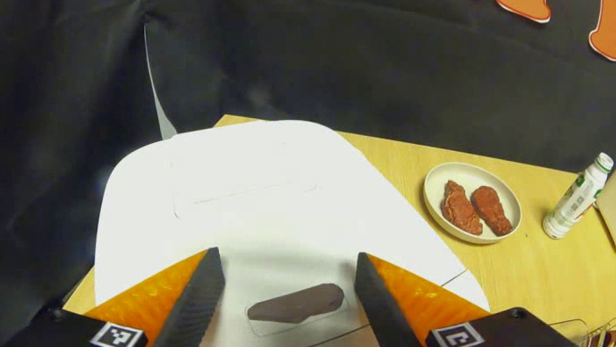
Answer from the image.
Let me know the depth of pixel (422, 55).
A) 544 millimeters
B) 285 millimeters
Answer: A
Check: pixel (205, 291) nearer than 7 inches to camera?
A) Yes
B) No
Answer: A
